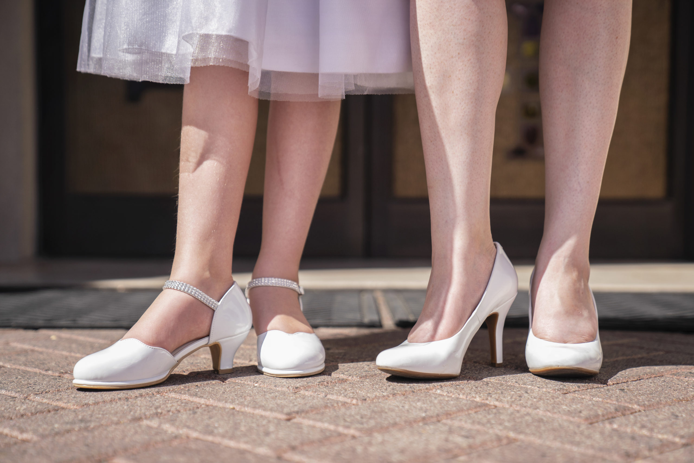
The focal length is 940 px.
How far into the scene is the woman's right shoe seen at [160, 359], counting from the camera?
Seen from the camera, the woman's right shoe seen at [160, 359] lies at a depth of 112.4 cm.
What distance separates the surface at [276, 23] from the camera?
In camera coordinates, the surface at [276, 23] has a depth of 126.1 cm.
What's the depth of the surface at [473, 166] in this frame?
The image puts the surface at [473, 166] at a depth of 118.7 cm.
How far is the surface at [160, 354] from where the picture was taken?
Measured from the camera, the surface at [160, 354] is 112.4 cm away.
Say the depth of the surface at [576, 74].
From the look of it, the surface at [576, 74] is 122.4 cm from the camera.
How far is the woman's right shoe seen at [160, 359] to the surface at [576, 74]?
A string stretched from the woman's right shoe seen at [160, 359] to the surface at [576, 74] would measure 64.0 cm.
